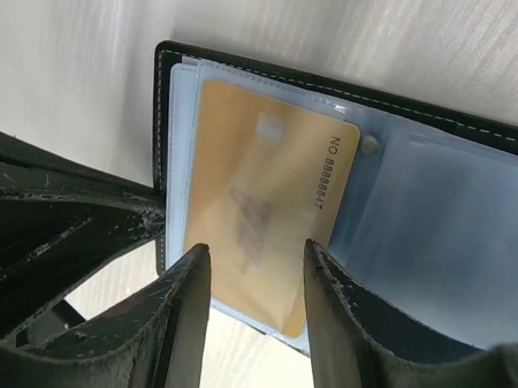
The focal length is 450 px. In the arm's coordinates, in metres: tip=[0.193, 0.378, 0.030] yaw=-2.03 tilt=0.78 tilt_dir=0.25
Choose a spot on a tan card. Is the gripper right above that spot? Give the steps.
Tan card: at (264, 211)
Spot straight below the gripper: (275, 241)
Gap right in the image ≈ -0.004 m
Gap up in the image ≈ 0.010 m
Image right, in the arm's axes = (cos(yaw), sin(yaw)) = (cos(-2.03), sin(-2.03)) = (-0.443, -0.896)
Image up, in the arm's axes = (-sin(yaw), cos(yaw)) = (0.896, -0.443)
Move = gap right × image right + gap up × image up = -0.004 × (-0.443, -0.896) + 0.010 × (0.896, -0.443) = (0.011, -0.001) m
Target = tip + move = (0.193, 0.378) + (0.011, -0.001) = (0.204, 0.377) m
Distance to move = √(0.011² + (-0.001)²) = 0.011 m
Lined up (within 0.02 m)? 0.011 < 0.02, so yes
